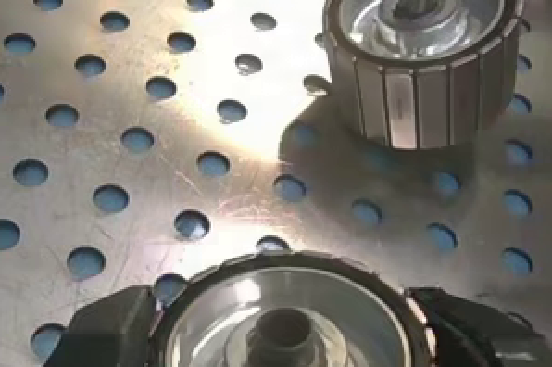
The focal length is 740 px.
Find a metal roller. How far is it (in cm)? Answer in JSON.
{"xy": [421, 23], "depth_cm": 13.4}
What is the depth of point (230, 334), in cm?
9.9
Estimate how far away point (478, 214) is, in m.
0.141
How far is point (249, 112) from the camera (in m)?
0.149
